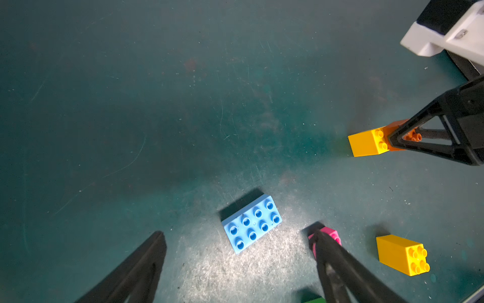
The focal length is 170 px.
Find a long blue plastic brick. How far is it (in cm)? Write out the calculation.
Position in the image: (258, 218)
Endpoints: (228, 238), (276, 207)
Size in pixels = √((276 − 228)² + (238 − 207)²) = 57 px
True size ≈ 6.1 cm
Depth = focal length × true size / size in pixels = 170 × 6.1 / 57 = 18.2 cm
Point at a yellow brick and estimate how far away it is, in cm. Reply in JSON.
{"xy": [402, 254], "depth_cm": 21.6}
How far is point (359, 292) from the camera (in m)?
0.063
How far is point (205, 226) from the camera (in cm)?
19.1
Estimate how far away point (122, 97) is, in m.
0.190
